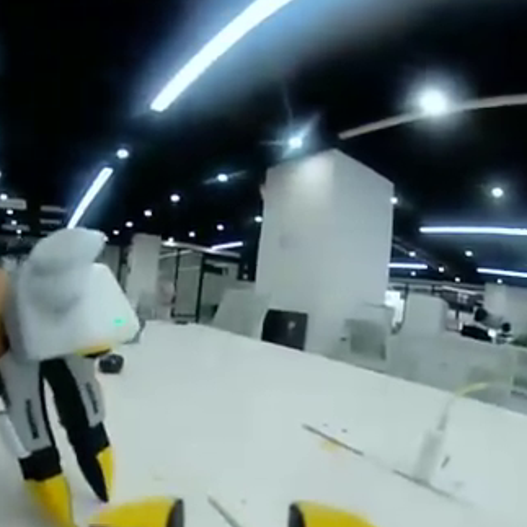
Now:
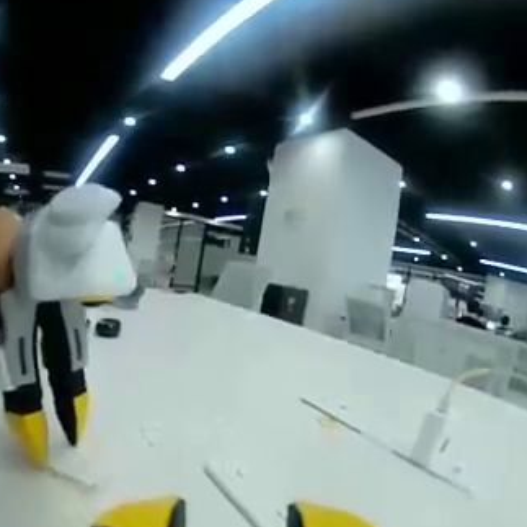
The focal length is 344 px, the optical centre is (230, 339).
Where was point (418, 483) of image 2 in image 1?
[420, 500]
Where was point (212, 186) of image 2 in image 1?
[208, 215]
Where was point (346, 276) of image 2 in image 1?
[345, 297]
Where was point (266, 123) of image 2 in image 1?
[257, 148]
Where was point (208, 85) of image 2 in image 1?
[198, 113]
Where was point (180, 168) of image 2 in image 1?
[174, 198]
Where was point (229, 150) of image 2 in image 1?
[222, 178]
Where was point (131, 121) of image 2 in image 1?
[124, 153]
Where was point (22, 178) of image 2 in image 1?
[19, 213]
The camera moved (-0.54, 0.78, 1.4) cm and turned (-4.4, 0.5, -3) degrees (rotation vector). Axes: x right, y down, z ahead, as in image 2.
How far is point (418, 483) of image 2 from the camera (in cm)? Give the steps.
In image 1: (420, 500)
Lens distortion: too large to triangulate
Estimated depth ≈ 29.7 cm
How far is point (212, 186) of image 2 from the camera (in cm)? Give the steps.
In image 1: (208, 215)
Lens distortion: too large to triangulate
Estimated depth ≈ 511.8 cm
